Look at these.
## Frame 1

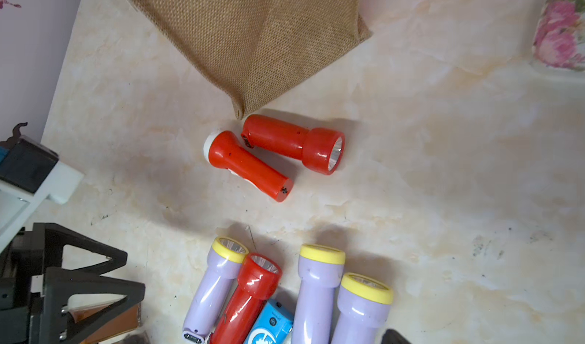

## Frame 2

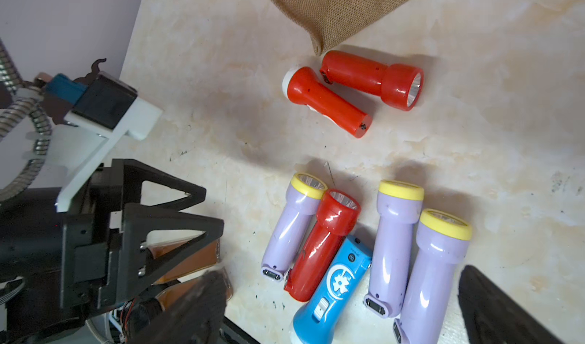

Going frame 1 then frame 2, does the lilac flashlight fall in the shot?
No.

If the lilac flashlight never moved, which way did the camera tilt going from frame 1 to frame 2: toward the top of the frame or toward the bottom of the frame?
Toward the bottom of the frame.

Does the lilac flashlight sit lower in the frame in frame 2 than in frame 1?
No.

